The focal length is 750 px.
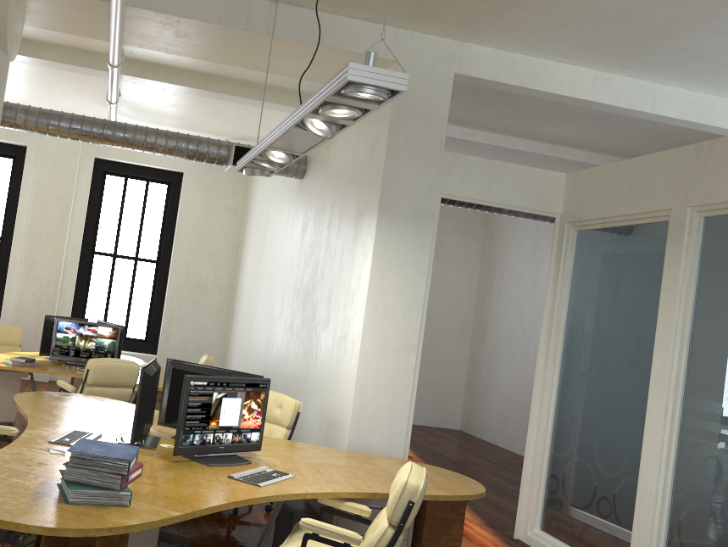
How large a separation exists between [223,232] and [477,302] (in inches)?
198

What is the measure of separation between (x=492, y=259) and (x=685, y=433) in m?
8.86

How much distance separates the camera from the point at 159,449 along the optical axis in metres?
4.86

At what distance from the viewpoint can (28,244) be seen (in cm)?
1187

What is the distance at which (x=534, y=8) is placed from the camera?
6323mm

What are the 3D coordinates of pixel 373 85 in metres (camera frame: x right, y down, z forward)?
(0.04, -0.88, 3.59)

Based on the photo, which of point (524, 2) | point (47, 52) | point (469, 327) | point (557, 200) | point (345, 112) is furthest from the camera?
point (469, 327)

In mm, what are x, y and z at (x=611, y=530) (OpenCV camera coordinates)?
(1893, 2007, 6319)

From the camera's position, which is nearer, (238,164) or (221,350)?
(238,164)

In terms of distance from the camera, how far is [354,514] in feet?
16.8

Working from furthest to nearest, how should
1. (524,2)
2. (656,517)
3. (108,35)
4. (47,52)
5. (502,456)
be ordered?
(502,456), (47,52), (108,35), (524,2), (656,517)

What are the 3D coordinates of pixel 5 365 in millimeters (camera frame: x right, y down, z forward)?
(-3872, 1012, 7658)

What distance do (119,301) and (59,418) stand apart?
15336 mm

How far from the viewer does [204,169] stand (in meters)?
13.1

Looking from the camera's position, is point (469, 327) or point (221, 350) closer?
point (221, 350)

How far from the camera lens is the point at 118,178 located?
1986 centimetres

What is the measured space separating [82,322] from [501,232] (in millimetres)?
8274

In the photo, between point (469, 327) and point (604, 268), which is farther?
point (469, 327)

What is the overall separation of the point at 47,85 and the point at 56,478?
7.82 m

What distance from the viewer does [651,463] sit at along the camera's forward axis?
5929mm

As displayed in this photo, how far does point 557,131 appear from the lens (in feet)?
32.3

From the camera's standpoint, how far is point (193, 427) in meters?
4.65

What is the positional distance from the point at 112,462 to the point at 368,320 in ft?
11.7
